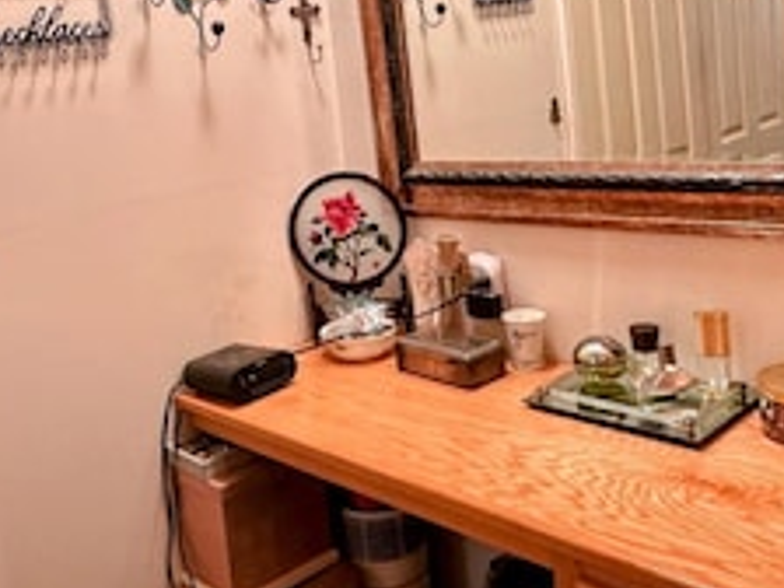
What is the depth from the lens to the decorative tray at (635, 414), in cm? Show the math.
Opposite edges: (528, 401), (748, 414)
Real span across the view: about 33.6 cm
Span in pixels = sqrt((748 - 528)^2 + (414 - 401)^2) = 220 px
Focal length: about 900 px
Depth = focal length * real span / span in pixels = 900 * 33.6 / 220 = 137.5 cm
